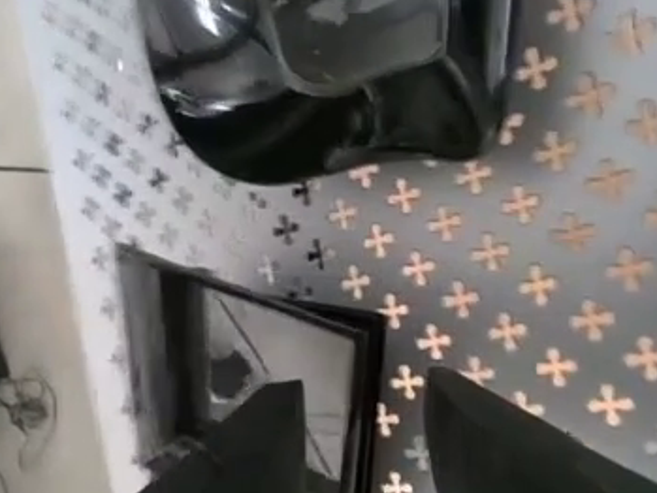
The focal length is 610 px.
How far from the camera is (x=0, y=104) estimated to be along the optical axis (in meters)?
1.87

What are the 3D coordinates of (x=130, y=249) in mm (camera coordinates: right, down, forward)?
(-58, 1, 176)

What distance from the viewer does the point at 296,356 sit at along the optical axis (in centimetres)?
14.0

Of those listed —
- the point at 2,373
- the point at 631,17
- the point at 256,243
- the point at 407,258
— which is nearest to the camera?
the point at 631,17

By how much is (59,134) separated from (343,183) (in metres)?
0.11

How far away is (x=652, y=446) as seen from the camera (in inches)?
4.04

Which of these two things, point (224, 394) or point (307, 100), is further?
point (224, 394)

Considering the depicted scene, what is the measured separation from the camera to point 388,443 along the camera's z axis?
134 mm

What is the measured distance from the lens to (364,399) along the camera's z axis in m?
0.13

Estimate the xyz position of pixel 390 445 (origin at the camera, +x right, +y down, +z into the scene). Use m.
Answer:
(0.014, 0.044, 0.133)

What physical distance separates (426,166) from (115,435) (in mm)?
127

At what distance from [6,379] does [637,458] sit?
7.183ft

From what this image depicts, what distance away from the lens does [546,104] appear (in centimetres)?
11.0

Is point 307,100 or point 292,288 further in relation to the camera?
point 292,288

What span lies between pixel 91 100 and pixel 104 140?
0.52 inches

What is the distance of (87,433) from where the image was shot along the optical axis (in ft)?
5.70

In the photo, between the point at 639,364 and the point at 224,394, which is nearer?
the point at 639,364

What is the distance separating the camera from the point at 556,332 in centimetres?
11.2

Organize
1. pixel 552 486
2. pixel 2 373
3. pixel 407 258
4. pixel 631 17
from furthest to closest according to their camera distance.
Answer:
1. pixel 2 373
2. pixel 407 258
3. pixel 631 17
4. pixel 552 486

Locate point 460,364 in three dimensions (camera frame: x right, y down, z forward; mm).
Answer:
(27, 24, 124)

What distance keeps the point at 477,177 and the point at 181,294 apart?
0.271 ft

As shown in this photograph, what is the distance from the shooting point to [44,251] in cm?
180.2

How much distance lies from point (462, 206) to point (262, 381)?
6.4cm
